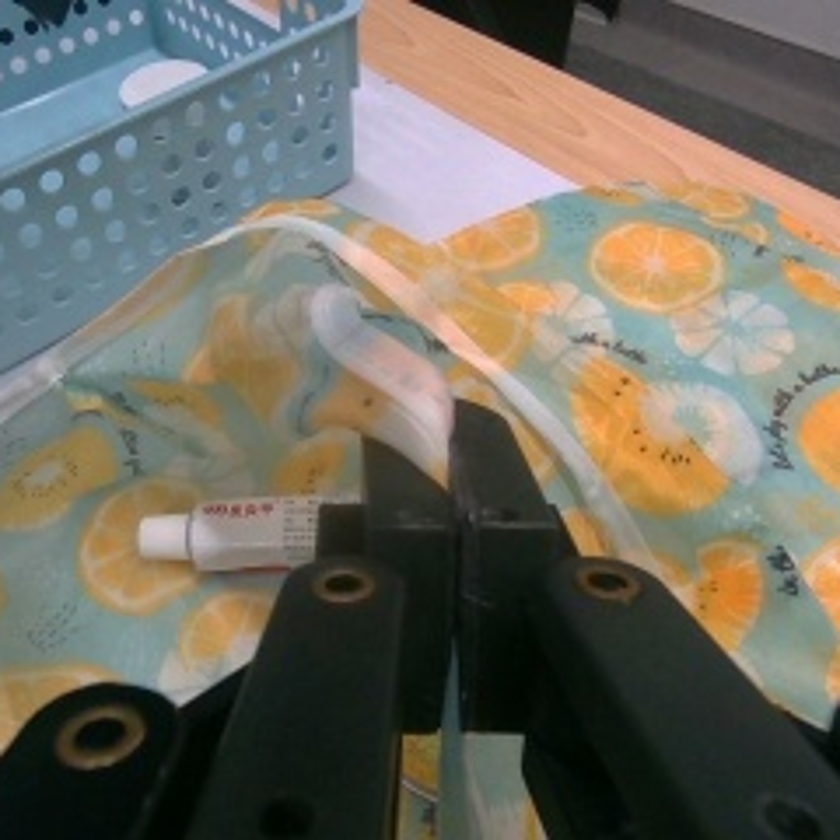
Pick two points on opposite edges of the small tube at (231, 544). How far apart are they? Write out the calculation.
Real span ≈ 2.3 cm
Edges: (231, 498), (231, 572)
Span in the image = 572 − 498 = 74 px
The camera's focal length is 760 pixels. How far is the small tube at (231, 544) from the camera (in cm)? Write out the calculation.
Depth = focal length × real span / span in the image = 760 × 2.3 / 74 = 23.6 cm
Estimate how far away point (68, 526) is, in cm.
24.0
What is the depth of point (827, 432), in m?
0.247
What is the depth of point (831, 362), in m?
0.262
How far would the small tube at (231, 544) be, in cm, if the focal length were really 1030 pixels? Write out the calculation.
Depth = focal length × real span / span in the image = 1030 × 2.3 / 74 = 32.0 cm
